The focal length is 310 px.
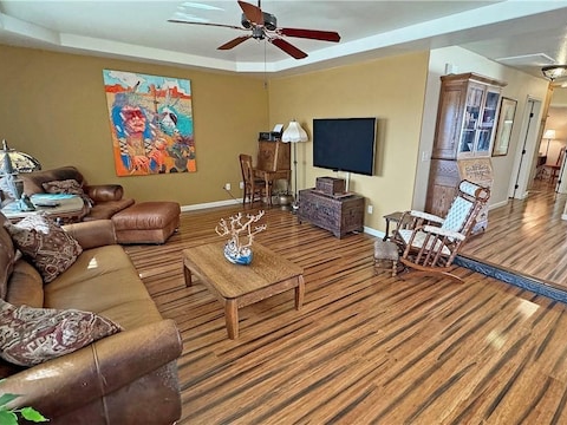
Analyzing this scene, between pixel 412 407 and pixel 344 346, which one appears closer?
pixel 412 407

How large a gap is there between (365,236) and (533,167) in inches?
197

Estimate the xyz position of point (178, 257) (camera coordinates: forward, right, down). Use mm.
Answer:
(3726, -1187, 527)

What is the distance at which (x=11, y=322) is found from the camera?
51.2 inches

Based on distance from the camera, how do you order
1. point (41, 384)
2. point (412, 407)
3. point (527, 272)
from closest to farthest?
point (41, 384) → point (412, 407) → point (527, 272)

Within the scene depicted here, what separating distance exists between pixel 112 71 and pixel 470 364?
5535 millimetres

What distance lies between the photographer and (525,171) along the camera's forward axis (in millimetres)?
6022

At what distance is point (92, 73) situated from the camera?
15.3ft

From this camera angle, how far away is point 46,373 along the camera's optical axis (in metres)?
1.21

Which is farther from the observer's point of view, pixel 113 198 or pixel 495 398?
pixel 113 198

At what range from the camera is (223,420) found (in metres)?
1.69

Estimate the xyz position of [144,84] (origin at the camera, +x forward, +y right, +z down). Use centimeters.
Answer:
(498, -210, -197)

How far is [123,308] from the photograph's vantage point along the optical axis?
6.22 feet

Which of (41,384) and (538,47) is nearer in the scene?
(41,384)

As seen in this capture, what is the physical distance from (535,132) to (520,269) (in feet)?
14.3

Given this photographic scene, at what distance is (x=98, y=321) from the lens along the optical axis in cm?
139

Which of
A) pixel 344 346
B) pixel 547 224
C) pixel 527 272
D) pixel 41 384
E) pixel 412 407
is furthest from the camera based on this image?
pixel 547 224

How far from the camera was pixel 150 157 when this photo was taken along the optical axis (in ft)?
17.3

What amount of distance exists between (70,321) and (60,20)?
3.65 meters

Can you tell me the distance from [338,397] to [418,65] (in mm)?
3597

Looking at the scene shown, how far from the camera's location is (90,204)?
4098mm

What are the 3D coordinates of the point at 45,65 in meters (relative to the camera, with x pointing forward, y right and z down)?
(4.36, -3.08, -1.92)

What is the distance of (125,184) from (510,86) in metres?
6.51
